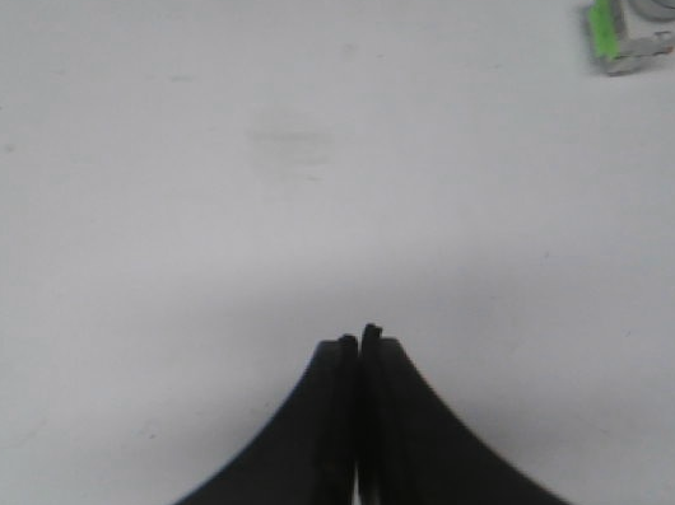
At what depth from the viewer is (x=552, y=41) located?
311mm

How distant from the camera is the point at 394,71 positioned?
0.305 m

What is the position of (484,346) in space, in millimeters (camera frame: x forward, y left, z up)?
(289, -68, -44)

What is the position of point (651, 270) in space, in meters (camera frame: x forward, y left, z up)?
(0.298, -0.151, -0.009)

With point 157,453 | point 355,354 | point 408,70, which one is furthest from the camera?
point 408,70

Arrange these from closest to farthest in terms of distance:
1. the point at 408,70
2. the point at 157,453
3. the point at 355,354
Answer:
1. the point at 355,354
2. the point at 157,453
3. the point at 408,70

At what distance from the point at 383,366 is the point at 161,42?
0.244 m

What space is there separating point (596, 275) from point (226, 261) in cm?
17.5

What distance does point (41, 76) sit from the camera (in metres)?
0.295

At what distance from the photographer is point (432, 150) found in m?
0.301

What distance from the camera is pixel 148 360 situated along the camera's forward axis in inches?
11.05

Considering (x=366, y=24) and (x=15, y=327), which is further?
(x=366, y=24)

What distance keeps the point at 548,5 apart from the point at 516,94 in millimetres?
51

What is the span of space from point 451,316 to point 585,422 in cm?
7.8

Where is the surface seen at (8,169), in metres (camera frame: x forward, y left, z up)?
(0.288, 0.149, 0.038)

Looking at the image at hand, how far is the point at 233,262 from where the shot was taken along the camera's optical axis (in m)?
0.288

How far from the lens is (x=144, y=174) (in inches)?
11.48

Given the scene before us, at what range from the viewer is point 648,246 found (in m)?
0.300

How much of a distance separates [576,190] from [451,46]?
0.308ft

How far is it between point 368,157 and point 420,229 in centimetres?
4.3

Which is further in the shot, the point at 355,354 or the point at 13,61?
the point at 13,61

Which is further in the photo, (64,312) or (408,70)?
(408,70)

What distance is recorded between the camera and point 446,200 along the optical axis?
0.298 m
